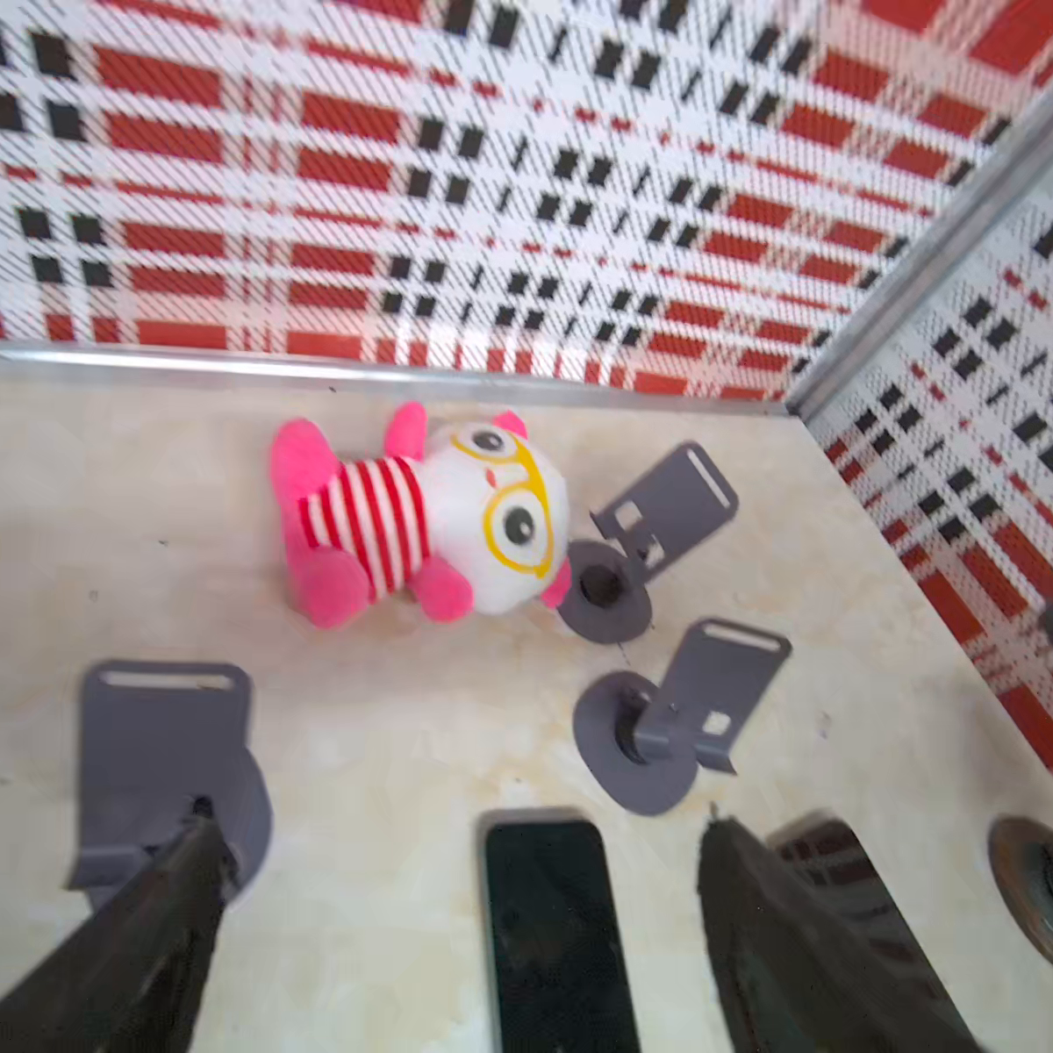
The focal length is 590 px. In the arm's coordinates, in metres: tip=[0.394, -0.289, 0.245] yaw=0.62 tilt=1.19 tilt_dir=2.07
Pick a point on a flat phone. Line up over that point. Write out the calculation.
Flat phone: at (555, 931)
Spot straight below the gripper: (309, 995)
Offset right in the picture ≈ 0.119 m
Offset up in the picture ≈ 0.026 m
Picture right, in the arm's axes = (cos(yaw), sin(yaw)) = (cos(0.62), sin(0.62)) = (0.814, 0.581)
Picture up, in the arm's axes = (-sin(yaw), cos(yaw)) = (-0.581, 0.814)
Move = offset right × picture right + offset up × picture up = 0.119 × (0.814, 0.581) + 0.026 × (-0.581, 0.814) = (0.082, 0.090) m
Target = tip + move = (0.394, -0.289) + (0.082, 0.090) = (0.476, -0.199) m
Length of the move = √(0.082² + 0.090²) = 0.122 m
Lined up already (within 0.02 m)? 0.122 ≥ 0.02, so no
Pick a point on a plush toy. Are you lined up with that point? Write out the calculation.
Plush toy: at (428, 520)
Spot straight below the gripper: (309, 995)
Offset right in the picture ≈ 0.031 m
Offset up in the picture ≈ 0.205 m
Picture right, in the arm's axes = (cos(yaw), sin(yaw)) = (cos(0.62), sin(0.62)) = (0.814, 0.581)
Picture up, in the arm's axes = (-sin(yaw), cos(yaw)) = (-0.581, 0.814)
Move = offset right × picture right + offset up × picture up = 0.031 × (0.814, 0.581) + 0.205 × (-0.581, 0.814) = (-0.094, 0.185) m
Target = tip + move = (0.394, -0.289) + (-0.094, 0.185) = (0.300, -0.104) m
Length of the move = √((-0.094)² + 0.185²) = 0.208 m
Lined up (within 0.02 m)? 0.208 ≥ 0.02, so no
